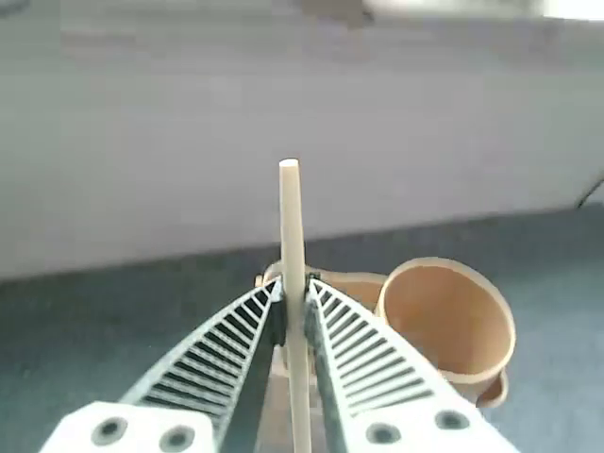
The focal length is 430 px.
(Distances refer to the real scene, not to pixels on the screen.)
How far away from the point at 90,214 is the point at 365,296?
29.2 centimetres

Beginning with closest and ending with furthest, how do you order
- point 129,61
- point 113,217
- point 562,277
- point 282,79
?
1. point 129,61
2. point 282,79
3. point 113,217
4. point 562,277

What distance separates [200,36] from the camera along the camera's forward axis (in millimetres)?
336

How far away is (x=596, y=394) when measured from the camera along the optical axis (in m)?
0.429

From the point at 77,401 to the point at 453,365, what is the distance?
303mm

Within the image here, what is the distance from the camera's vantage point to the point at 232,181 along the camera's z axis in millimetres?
443

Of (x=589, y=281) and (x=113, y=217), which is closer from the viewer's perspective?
(x=113, y=217)

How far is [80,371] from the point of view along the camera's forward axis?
14.89 inches

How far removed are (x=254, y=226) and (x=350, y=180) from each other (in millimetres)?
123

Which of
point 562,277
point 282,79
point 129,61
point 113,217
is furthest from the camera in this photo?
point 562,277

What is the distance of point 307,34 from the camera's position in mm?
358

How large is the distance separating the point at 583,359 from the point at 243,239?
1.299ft

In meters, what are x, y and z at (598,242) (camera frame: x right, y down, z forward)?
(0.419, 0.022, 0.603)

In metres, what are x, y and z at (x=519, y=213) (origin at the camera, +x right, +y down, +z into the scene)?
(0.318, -0.018, 0.627)

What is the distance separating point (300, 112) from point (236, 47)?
0.088 metres

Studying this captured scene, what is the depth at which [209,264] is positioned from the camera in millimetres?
485

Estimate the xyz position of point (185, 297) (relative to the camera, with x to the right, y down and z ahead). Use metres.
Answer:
(-0.123, 0.075, 0.449)

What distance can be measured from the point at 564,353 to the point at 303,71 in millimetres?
402

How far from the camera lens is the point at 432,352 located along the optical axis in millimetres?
287

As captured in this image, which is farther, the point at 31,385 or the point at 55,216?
the point at 55,216

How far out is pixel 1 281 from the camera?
1.423ft

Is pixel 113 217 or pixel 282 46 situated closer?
pixel 282 46

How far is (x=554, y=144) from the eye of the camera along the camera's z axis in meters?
0.546
